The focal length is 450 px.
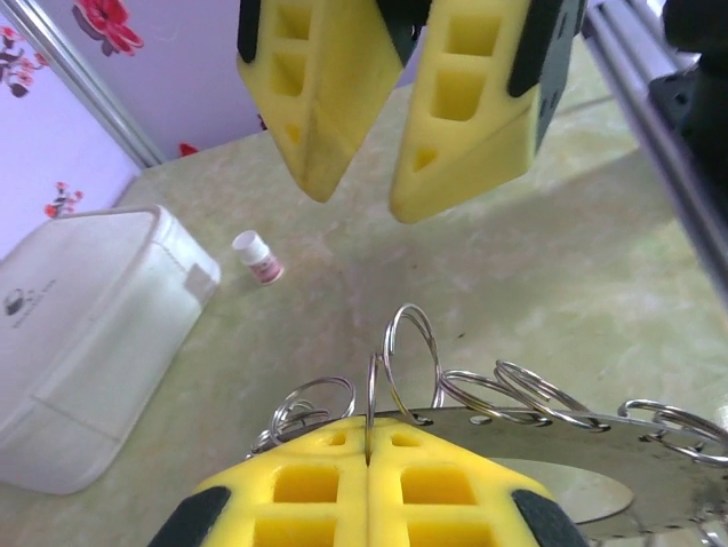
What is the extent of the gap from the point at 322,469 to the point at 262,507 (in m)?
0.013

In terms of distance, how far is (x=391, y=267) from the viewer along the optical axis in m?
0.396

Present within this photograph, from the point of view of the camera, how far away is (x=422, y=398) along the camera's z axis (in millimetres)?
303

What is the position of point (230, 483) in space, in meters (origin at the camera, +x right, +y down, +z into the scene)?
(-0.020, 0.031, 0.066)

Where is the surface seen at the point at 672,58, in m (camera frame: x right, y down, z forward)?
(0.303, -0.211, 0.437)

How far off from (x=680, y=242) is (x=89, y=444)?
465 mm

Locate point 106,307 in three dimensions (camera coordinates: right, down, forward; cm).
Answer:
(-21.1, 2.8, 36.6)

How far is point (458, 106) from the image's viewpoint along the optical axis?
0.335 feet

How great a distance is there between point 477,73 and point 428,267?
29.3 cm

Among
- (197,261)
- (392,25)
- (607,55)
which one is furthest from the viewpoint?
(607,55)

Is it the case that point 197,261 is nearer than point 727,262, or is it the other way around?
point 727,262

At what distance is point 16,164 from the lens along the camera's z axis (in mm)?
604

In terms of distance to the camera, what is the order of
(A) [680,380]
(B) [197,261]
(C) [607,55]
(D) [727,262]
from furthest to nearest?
(C) [607,55]
(B) [197,261]
(D) [727,262]
(A) [680,380]

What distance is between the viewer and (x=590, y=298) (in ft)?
1.002

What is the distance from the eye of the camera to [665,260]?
30.3 cm

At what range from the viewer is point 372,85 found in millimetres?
133

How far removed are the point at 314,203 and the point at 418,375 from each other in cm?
26.2

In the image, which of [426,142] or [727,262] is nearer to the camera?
[426,142]

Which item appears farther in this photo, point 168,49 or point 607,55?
point 168,49

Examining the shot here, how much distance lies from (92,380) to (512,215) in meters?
0.368

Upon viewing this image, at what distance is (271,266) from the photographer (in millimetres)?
435

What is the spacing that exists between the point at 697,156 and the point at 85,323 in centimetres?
49.8

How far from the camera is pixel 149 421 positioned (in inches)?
15.04
